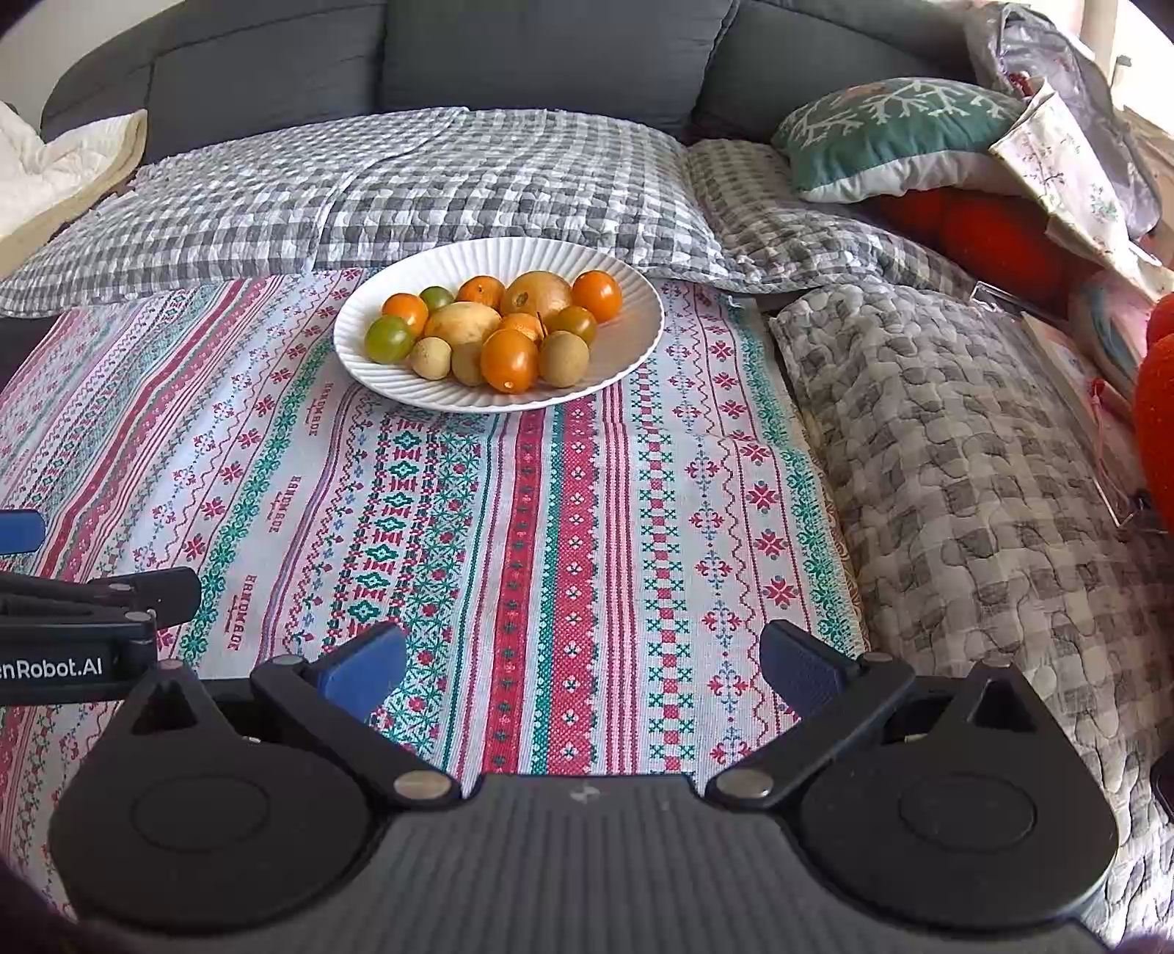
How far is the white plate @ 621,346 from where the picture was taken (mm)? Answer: About 322 mm.
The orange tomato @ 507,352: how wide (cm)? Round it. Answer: About 3 cm.
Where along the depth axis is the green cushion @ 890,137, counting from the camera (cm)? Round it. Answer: About 36 cm.
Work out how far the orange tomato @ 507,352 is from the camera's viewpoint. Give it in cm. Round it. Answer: About 28 cm.
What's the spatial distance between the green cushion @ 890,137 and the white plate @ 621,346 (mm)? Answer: About 360 mm.
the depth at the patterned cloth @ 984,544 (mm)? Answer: About 211 mm.
